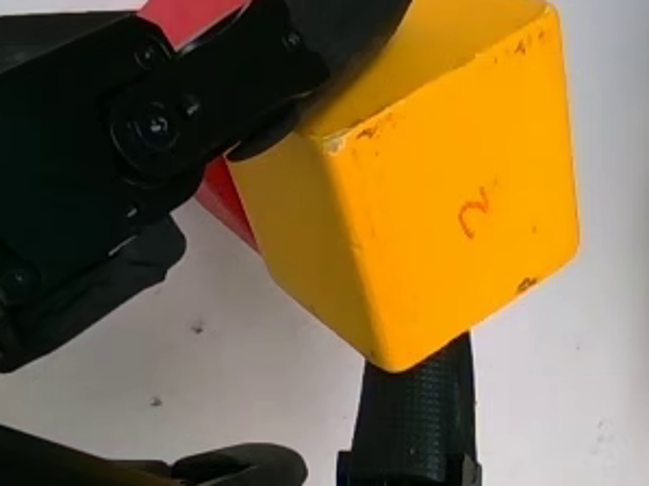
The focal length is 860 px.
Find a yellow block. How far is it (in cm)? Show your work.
Pixel: (433, 178)
Opposite edges: (308, 309), (563, 45)
Apparent size = sqrt((563 - 308)^2 + (309 - 45)^2) = 367 px
Physical size: about 6.0 cm
Depth = focal length * physical size / apparent size = 860 * 6.0 / 367 = 14.1 cm
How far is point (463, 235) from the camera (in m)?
0.143
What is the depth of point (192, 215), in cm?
22.9
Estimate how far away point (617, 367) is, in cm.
36.2
